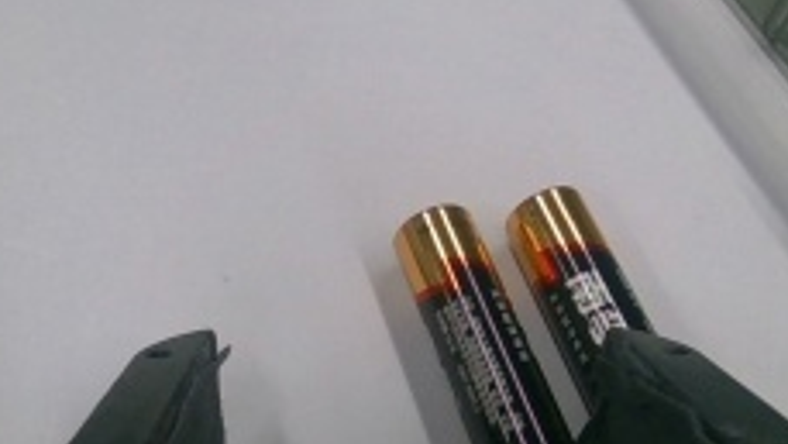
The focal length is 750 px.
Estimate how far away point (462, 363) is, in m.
0.116
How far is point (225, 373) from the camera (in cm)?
12.3
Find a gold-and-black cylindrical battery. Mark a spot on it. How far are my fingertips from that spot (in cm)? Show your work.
Where the fingertips would meet: at (405, 381), depth ~ 11.2 cm
Gold-and-black cylindrical battery: at (497, 380), depth ~ 11.2 cm
Ahead = object depth - fingertip depth = 11.2 - 11.2 = 0.0 cm
Right of the fingertips ~ 1.4 cm
Down from the fingertips ~ 0.0 cm
Total distance = sqrt(ahead**2 + right**2 + down**2) = sqrt(0.0**2 + 1.4**2 + 0.0**2) = 1.4 cm
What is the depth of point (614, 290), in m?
0.118
